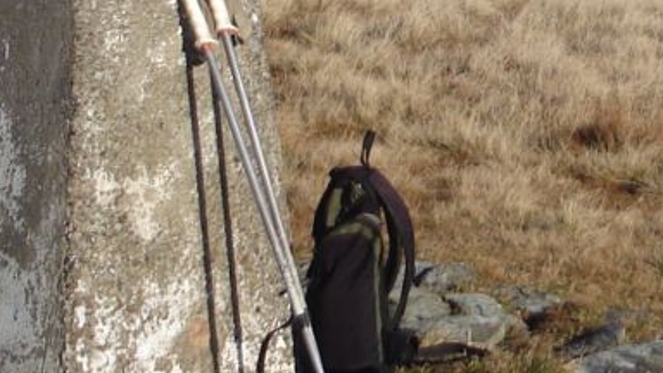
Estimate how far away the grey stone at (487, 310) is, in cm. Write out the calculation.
Edge pixels: (444, 300), (518, 316)
Actual span ≈ 31.9 cm
Span in the image = sqrt((518 - 444)^2 + (316 - 300)^2) = 76 px
Focal length ≈ 1540 px
Distance = focal length * actual span / span in the image = 1540 * 31.9 / 76 = 646.4 cm
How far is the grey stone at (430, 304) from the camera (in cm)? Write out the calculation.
Edge pixels: (405, 310), (451, 310)
Actual span ≈ 19.9 cm
Span in the image = 451 - 405 = 46 px
Distance = focal length * actual span / span in the image = 1540 * 19.9 / 46 = 666.2 cm
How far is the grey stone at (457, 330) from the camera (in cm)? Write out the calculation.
Edge pixels: (415, 330), (507, 333)
Actual span ≈ 37.3 cm
Span in the image = sqrt((507 - 415)^2 + (333 - 330)^2) = 92 px
Distance = focal length * actual span / span in the image = 1540 * 37.3 / 92 = 624.4 cm
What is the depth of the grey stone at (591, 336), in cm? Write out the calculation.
Edge pixels: (559, 353), (625, 317)
Actual span ≈ 29.6 cm
Span in the image = sqrt((625 - 559)^2 + (353 - 317)^2) = 75 px
Distance = focal length * actual span / span in the image = 1540 * 29.6 / 75 = 607.8 cm
